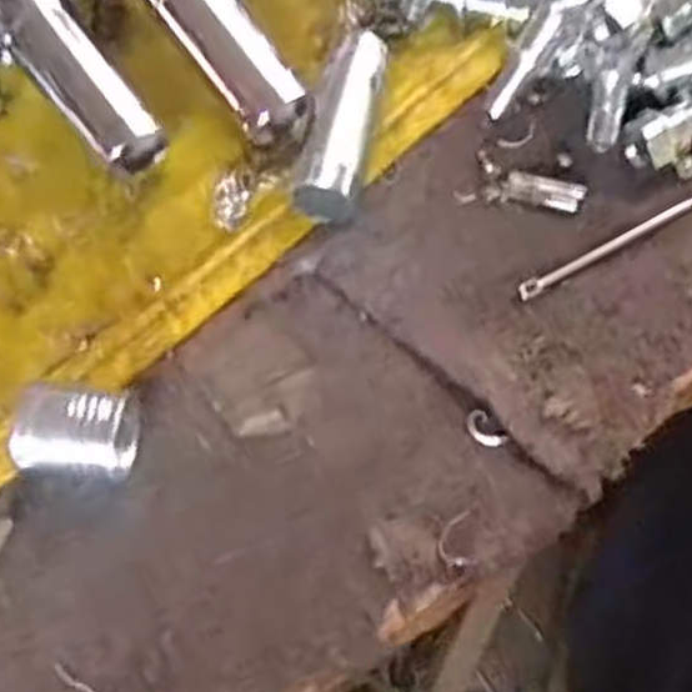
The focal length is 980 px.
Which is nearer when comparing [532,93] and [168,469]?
[168,469]

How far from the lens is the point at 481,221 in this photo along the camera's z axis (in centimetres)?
35.5

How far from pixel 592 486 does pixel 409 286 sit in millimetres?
94

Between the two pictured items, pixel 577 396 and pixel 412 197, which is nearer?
pixel 577 396

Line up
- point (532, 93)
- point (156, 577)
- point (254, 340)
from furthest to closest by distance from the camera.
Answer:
1. point (532, 93)
2. point (254, 340)
3. point (156, 577)

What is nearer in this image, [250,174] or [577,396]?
[577,396]

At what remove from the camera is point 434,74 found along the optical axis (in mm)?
385

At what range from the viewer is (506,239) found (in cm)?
35.1

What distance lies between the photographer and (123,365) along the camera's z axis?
0.338 m

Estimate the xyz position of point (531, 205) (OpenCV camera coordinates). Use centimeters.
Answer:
(6.8, -5.1, 35.7)

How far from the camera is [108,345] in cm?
34.3

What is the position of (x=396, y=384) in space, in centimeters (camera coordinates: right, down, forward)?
(1.7, 1.3, 33.1)

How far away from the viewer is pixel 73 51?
36.4cm

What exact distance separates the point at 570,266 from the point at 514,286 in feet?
0.070

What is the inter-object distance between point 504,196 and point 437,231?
29 millimetres

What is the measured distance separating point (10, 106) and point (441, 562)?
0.788ft

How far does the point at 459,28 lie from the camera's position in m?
0.397

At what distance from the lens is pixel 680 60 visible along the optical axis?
0.353 meters

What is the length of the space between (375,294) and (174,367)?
0.242 ft

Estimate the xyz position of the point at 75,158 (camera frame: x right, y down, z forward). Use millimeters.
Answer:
(-101, -70, 380)

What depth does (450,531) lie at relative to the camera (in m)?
0.304

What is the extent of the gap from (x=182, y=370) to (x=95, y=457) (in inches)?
1.97

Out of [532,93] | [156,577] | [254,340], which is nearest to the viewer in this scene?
[156,577]
